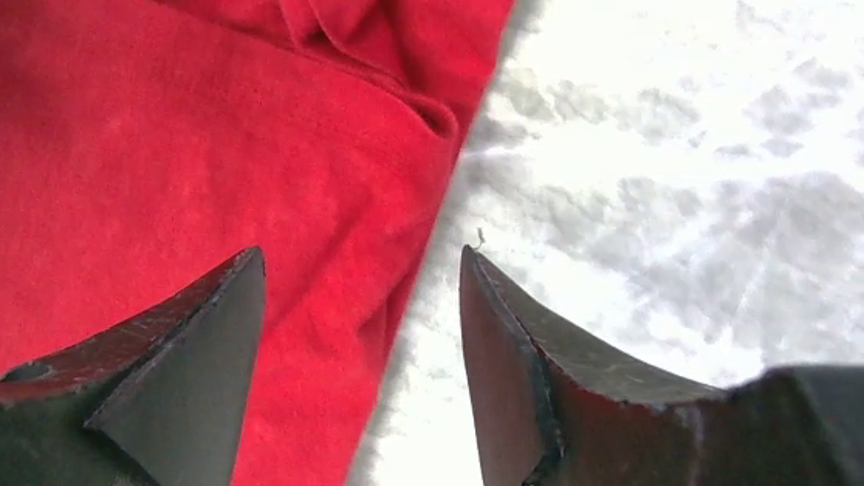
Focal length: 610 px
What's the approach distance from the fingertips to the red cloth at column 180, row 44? 0.091m from the fingertips.
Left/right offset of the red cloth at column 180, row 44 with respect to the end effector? Roughly 0.065m left for the red cloth at column 180, row 44.
